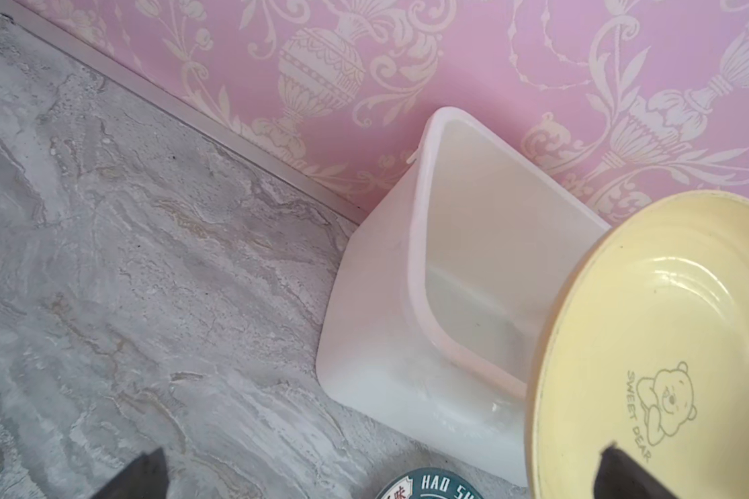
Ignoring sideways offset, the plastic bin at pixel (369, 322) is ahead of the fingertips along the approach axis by 0.202 m.
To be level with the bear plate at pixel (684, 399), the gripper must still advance 0.109 m.
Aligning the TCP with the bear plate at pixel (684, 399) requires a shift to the right.
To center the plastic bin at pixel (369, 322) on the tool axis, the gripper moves 0.009 m to the left and 0.128 m down.
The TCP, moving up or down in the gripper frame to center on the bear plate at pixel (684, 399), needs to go 0.099 m down.
